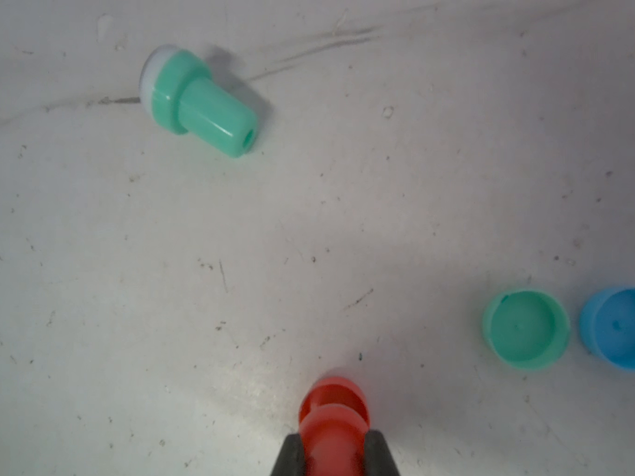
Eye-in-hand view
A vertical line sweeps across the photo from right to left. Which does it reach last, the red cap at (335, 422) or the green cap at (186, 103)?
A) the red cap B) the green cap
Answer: B) the green cap
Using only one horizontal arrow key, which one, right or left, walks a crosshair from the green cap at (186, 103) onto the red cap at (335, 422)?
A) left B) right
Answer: B) right
